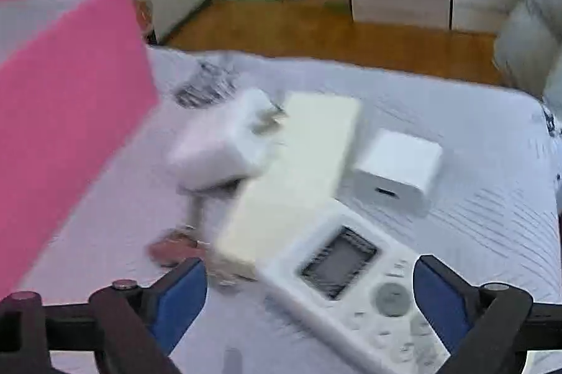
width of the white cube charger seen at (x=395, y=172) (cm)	4.5
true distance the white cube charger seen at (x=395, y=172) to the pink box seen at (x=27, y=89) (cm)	21.9
